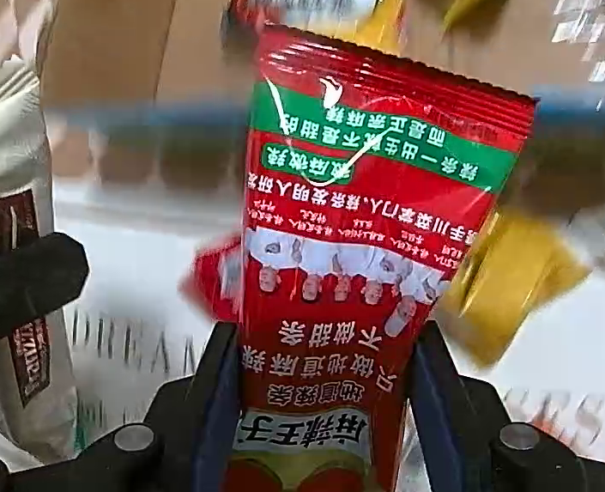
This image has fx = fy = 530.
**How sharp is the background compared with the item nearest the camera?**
The background is blurry, while the nearest item is fairly clear.

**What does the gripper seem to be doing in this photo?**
It seems to be picking up or moving a packaged item.

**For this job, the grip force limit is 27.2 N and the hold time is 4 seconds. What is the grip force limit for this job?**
The grip force limit is 27.2 N.

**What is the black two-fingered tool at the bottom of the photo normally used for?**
Gripping and lifting objects

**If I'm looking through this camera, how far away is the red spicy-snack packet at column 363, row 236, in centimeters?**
9.6

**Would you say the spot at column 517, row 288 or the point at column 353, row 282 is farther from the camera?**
spot at column 517, row 288

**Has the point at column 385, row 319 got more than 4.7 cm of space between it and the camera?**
Yep.

